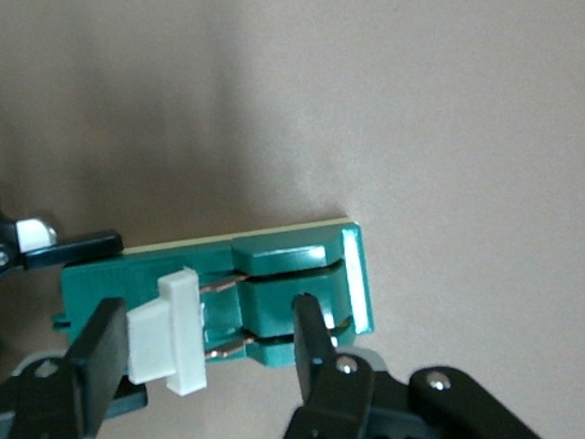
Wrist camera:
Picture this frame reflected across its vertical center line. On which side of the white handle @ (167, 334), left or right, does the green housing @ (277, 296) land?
left
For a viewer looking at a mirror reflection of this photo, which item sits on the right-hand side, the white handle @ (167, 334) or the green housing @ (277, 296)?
the white handle
